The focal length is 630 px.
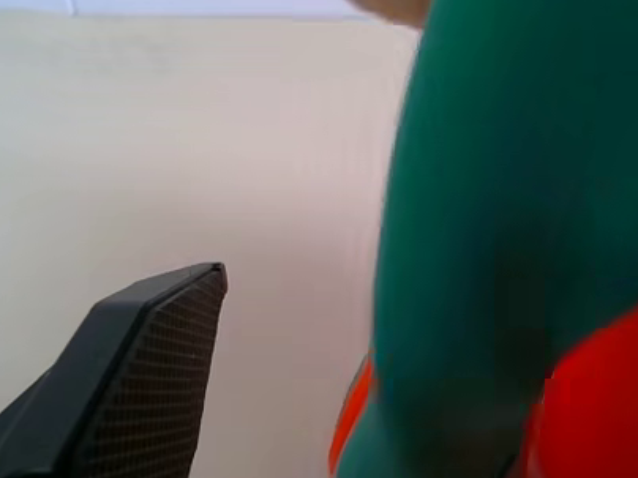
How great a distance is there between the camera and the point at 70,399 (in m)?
0.065

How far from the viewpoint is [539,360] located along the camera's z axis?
72mm

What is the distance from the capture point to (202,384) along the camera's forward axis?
3.72 inches

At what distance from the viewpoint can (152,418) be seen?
2.96 inches

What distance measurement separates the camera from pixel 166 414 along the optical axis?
79 mm

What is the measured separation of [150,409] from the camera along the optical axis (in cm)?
7.5
